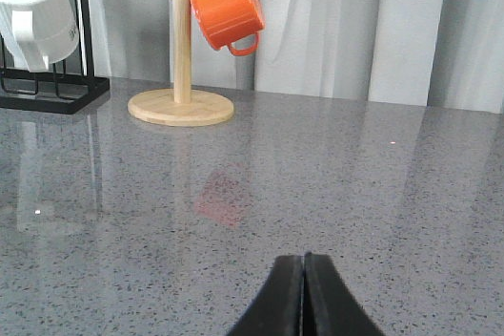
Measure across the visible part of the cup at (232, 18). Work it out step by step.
Physical size ≈ 7.2 cm
Edge pixels: (201, 28), (260, 9)
Size in the image = √((260 - 201)² + (28 - 9)²) = 62 px
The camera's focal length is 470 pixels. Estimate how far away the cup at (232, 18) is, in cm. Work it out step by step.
Distance from the camera = focal length × physical size / size in the image = 470 × 7.2 / 62 = 54.6 cm
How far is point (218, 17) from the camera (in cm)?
54.6
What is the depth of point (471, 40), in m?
0.712
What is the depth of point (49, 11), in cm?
49.0
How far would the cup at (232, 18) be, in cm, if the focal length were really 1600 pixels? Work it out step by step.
Distance from the camera = focal length × physical size / size in the image = 1600 × 7.2 / 62 = 185.8 cm
